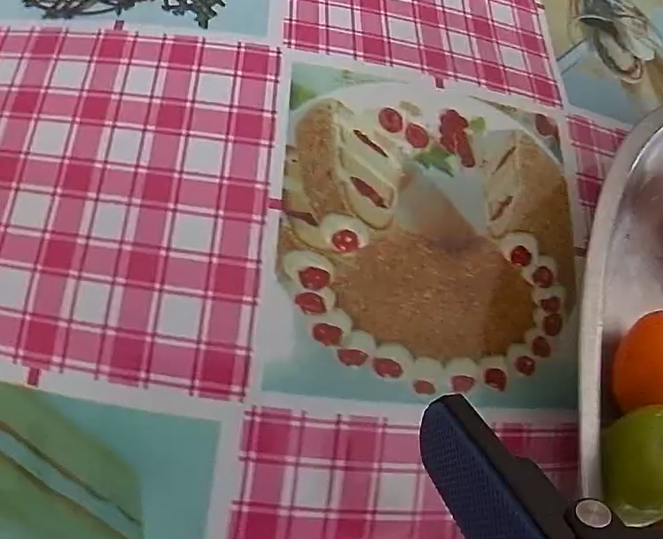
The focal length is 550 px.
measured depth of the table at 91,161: 0.16 m.
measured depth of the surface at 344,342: 0.17 m.
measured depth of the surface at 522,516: 0.08 m.
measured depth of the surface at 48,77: 0.17 m.
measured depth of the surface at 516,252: 0.19 m.
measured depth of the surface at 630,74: 0.24 m.
